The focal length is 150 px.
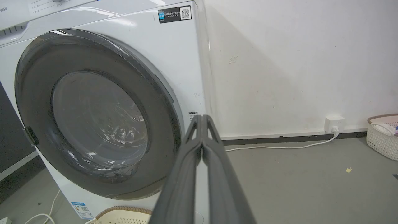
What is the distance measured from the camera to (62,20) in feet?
1.099

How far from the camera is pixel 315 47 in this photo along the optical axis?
2.450 feet

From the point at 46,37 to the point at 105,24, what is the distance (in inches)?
5.08

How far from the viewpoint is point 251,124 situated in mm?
942

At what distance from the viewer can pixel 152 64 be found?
339 millimetres

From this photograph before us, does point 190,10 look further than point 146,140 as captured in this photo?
No

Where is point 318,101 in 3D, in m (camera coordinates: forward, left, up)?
(0.849, -0.688, 0.053)

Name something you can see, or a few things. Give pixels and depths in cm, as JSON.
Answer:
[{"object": "door", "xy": [96, 114], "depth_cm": 46.6}]

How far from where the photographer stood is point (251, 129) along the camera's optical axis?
3.136 ft

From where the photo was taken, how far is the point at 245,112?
920 millimetres

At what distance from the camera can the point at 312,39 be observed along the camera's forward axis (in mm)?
737

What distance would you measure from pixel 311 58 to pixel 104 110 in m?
0.961

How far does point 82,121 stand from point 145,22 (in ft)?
1.221

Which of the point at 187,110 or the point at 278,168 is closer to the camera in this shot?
the point at 187,110

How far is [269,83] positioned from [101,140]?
2.724 ft

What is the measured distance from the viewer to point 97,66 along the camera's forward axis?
333mm

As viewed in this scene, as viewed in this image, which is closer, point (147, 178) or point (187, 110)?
point (187, 110)

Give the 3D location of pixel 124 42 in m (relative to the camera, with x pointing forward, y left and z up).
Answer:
(0.334, 0.161, 0.151)
